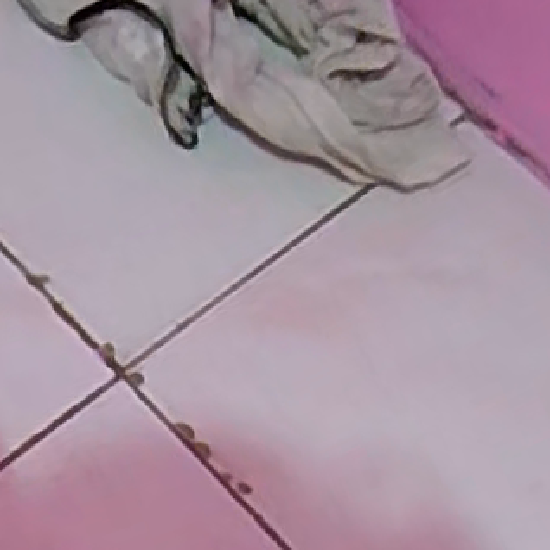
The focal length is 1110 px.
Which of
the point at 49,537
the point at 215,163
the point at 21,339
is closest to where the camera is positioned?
the point at 49,537

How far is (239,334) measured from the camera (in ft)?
1.933

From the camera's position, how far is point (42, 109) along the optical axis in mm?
658

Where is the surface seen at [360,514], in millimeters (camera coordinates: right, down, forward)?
(41, 115, 535)

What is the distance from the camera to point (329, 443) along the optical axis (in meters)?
0.601

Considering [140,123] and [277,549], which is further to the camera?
[140,123]

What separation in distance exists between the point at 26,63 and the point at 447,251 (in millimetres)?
273

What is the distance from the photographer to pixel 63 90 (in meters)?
0.665

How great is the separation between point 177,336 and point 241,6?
0.761 feet

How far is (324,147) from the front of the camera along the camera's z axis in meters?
0.628

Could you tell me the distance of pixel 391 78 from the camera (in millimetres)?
648

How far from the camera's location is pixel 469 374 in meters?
0.621

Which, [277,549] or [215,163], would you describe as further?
[215,163]

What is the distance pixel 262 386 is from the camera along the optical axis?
589 mm

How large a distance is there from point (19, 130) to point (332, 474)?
10.87 inches

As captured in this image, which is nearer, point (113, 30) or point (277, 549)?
point (277, 549)

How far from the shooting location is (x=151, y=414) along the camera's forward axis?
0.556 meters

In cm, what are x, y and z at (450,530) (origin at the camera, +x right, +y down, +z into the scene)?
(8.5, 12.4, 54.5)

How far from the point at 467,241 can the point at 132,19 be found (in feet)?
0.744

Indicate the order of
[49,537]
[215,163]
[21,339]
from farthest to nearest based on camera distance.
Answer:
1. [215,163]
2. [21,339]
3. [49,537]

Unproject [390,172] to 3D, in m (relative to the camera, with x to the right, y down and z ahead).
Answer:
(0.064, -0.058, 0.640)

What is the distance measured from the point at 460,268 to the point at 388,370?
7.1 cm

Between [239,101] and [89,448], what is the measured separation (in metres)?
0.214
